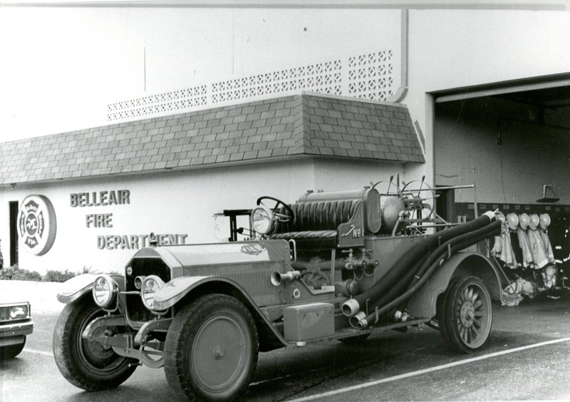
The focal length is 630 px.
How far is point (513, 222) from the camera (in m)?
12.633
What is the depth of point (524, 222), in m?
12.812
